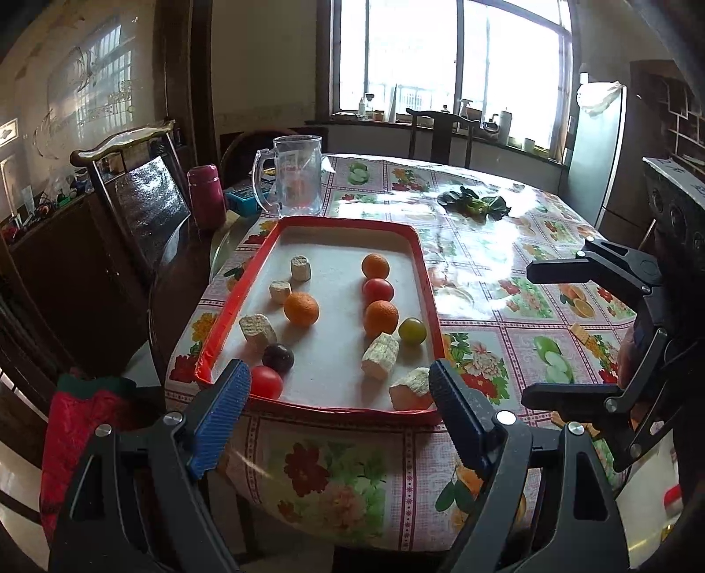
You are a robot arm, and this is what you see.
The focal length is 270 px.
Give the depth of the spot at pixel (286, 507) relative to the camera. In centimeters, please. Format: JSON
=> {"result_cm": 15.5}
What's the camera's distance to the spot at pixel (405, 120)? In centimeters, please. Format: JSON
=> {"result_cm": 153.5}
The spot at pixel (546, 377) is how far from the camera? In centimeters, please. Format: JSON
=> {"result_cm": 21.8}
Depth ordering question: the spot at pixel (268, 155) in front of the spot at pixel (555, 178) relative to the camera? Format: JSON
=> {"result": true}
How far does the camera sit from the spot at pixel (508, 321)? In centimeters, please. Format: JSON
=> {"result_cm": 28.4}
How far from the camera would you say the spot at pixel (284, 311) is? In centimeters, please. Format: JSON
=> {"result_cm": 26.5}
